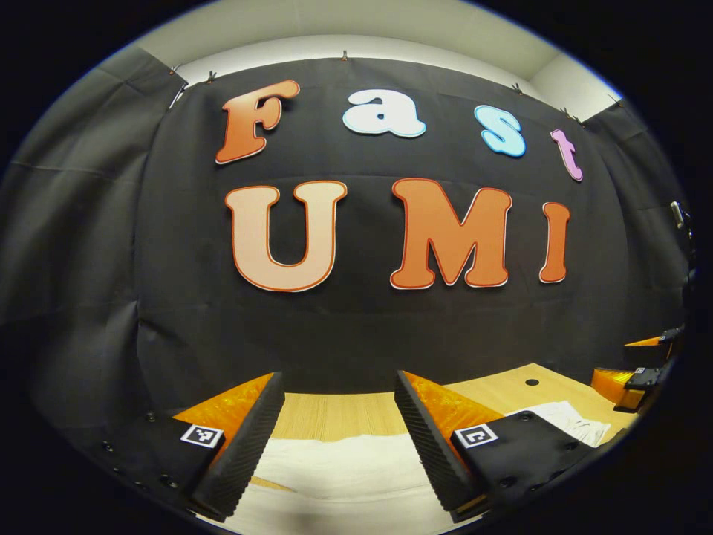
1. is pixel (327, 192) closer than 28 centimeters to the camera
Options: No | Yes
No
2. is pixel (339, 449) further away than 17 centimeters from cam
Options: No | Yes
Yes
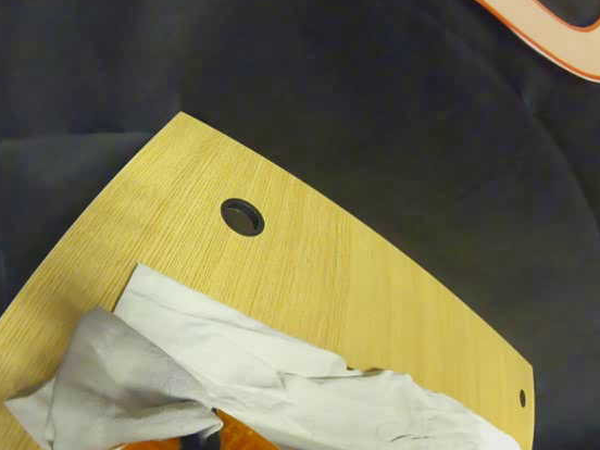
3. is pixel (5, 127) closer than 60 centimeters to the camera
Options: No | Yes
Yes
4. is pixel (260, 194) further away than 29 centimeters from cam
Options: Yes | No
Yes
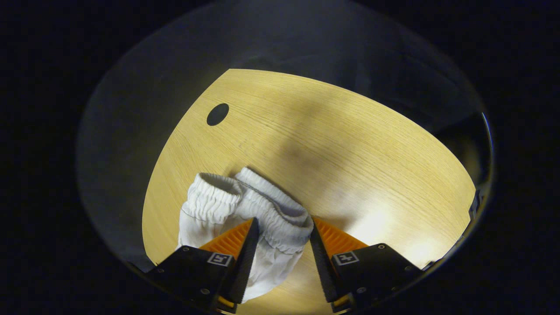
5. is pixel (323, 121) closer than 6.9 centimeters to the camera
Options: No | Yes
No
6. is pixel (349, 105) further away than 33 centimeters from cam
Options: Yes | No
No
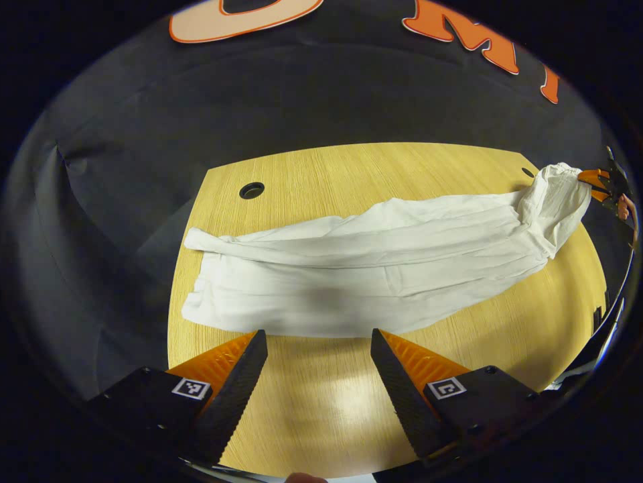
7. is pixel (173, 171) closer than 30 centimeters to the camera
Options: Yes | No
No
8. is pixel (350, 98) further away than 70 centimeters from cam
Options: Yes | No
No
